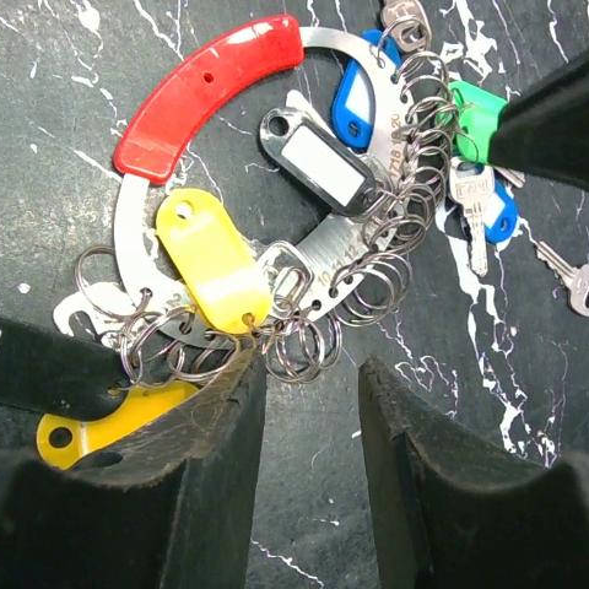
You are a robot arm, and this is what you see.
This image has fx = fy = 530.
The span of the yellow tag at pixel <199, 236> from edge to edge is 23 mm.
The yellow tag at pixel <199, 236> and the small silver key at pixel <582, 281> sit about 201 mm from each other.
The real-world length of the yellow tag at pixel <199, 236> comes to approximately 48 mm.
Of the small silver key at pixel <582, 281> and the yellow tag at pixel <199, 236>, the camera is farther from the small silver key.
